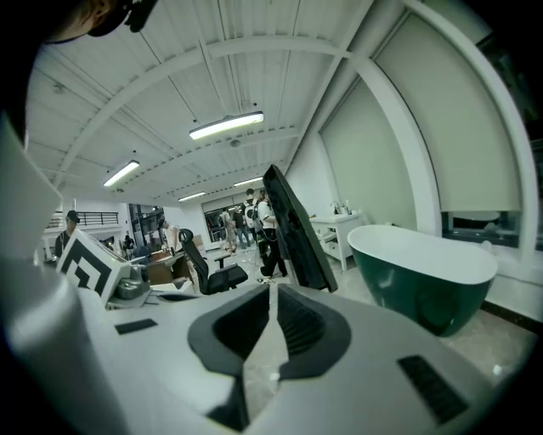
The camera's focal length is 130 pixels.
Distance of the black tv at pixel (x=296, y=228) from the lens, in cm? 21 cm
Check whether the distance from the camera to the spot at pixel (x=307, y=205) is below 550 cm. yes
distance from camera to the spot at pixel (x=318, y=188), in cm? 292 cm
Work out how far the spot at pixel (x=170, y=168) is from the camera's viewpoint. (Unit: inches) 96 in
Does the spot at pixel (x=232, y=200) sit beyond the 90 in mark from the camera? yes
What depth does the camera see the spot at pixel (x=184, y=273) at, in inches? 89 in
